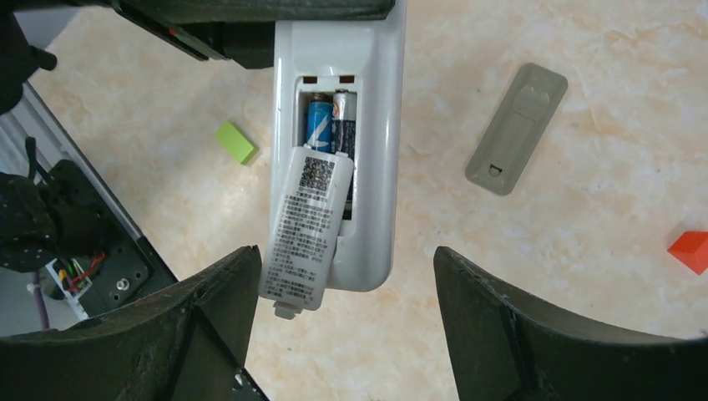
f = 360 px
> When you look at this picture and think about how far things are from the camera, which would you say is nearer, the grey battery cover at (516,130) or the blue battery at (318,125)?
The blue battery.
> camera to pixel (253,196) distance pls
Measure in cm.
41.9 cm.
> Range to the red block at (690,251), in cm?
31.5 cm.
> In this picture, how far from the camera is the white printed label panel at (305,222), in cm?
12.8 cm.
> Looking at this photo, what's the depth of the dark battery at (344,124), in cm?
12.8 cm.
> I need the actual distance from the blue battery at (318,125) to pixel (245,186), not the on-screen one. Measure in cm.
31.2 cm.
